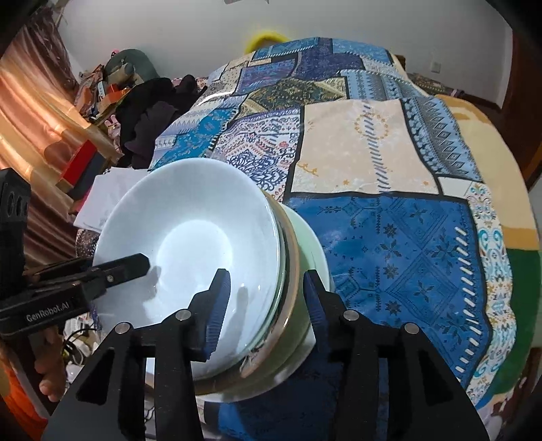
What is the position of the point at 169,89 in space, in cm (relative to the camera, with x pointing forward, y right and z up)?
(65.0, -38.7, 54.8)

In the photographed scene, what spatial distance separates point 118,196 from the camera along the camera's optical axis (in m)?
0.632

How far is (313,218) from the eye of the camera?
0.638 feet

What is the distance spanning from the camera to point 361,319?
2.81 inches

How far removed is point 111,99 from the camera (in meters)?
0.985

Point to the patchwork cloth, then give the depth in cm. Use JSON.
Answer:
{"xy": [390, 189], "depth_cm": 18.6}

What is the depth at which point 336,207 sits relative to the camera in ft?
0.635

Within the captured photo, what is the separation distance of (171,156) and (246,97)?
0.228m

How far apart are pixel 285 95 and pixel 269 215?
1.243 feet

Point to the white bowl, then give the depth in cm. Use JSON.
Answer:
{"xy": [189, 243], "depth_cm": 16.2}

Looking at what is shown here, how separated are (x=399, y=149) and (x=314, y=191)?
0.148 m

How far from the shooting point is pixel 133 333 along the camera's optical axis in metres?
0.063

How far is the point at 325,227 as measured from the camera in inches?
7.35

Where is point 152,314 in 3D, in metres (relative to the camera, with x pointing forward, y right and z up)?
(0.140, -0.090, -0.071)

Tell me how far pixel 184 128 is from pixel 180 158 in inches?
9.38

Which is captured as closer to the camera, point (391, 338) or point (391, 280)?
point (391, 338)

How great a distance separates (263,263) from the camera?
11.8cm

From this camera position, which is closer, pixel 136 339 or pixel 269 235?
pixel 136 339

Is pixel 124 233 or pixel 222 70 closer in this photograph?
pixel 124 233
